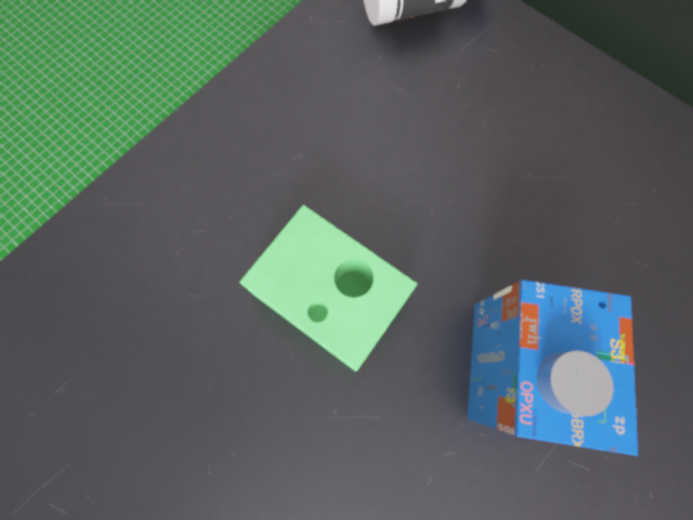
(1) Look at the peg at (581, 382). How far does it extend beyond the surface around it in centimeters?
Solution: 1.4
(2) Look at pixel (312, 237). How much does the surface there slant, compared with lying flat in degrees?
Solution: 0
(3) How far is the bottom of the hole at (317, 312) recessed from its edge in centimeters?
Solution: 0.9
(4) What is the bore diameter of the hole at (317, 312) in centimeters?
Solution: 1.3
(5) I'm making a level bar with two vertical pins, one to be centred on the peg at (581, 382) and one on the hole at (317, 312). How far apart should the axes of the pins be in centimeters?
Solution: 13.3
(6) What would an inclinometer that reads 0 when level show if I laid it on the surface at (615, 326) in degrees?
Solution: 0
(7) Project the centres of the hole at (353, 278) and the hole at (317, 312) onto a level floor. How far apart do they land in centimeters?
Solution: 3.1
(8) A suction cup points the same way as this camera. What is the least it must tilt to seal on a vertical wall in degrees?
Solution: 74
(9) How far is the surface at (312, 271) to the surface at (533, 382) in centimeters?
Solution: 13.8
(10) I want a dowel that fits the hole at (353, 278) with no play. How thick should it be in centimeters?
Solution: 2.5
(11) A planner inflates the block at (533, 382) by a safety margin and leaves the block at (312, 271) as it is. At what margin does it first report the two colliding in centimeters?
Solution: 4.9
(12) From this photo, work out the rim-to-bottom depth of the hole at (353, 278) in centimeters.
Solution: 3.1
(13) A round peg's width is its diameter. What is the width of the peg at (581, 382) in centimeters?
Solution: 2.9
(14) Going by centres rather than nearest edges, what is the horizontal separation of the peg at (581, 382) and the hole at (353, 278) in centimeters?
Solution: 12.1
